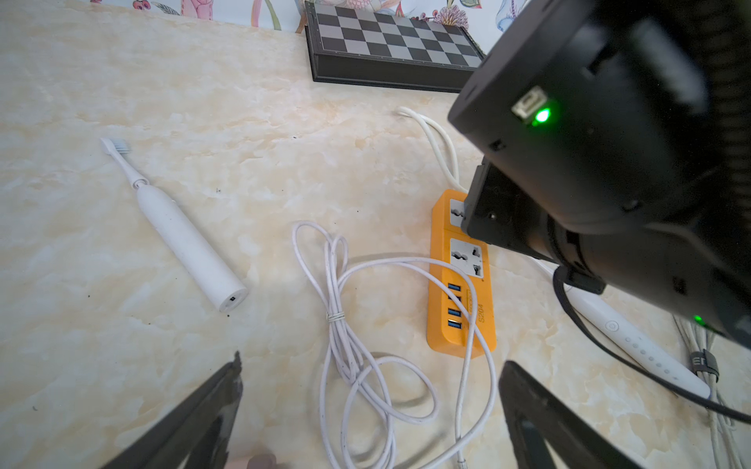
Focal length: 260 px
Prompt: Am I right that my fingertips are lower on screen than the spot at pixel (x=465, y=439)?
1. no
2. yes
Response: 1.

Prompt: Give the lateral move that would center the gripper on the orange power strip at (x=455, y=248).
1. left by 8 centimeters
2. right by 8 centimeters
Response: 2.

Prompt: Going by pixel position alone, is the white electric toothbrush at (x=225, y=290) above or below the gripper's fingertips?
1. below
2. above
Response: 2.

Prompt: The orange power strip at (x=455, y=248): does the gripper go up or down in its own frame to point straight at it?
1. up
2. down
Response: 2.

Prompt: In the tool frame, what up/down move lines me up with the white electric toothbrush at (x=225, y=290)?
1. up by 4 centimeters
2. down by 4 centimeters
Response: 2.

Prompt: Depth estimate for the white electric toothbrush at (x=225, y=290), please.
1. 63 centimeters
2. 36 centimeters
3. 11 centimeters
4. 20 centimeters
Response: 4.

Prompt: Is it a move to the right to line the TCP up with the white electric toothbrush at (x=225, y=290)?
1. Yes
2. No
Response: 2.

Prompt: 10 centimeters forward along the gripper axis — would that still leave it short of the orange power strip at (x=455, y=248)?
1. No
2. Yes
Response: 2.

